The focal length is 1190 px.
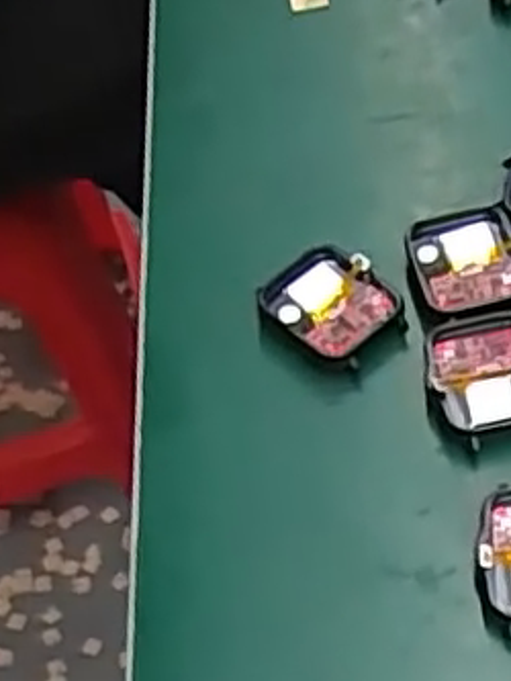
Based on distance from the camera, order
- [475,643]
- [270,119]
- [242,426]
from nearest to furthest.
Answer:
[475,643] < [242,426] < [270,119]

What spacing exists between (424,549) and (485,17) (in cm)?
24.3

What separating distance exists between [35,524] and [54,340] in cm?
26.5

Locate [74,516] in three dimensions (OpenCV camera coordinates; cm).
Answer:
(-18.2, 17.8, 121.1)

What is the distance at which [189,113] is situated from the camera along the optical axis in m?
0.478

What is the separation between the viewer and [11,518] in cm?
122.0

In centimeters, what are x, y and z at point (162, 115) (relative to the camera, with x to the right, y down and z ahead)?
(-3.6, -8.7, 48.0)

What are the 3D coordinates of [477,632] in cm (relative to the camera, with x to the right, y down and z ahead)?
(6.5, 8.5, 33.8)

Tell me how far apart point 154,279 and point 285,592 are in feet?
0.432

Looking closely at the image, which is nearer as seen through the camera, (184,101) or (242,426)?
(242,426)

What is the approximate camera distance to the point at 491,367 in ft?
1.256

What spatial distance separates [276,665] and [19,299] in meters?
0.680

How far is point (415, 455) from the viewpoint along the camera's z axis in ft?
1.227

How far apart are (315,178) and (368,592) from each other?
16.2cm

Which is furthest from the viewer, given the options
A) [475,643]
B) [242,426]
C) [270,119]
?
[270,119]

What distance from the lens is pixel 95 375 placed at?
3.545 ft

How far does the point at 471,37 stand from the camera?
486 millimetres

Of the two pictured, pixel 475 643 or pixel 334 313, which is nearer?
pixel 475 643

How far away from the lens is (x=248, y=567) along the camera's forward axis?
0.358 meters

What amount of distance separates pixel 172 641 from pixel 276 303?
12.3cm

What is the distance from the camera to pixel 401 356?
15.83 inches

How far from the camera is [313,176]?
44.1 centimetres

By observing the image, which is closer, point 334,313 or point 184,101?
point 334,313
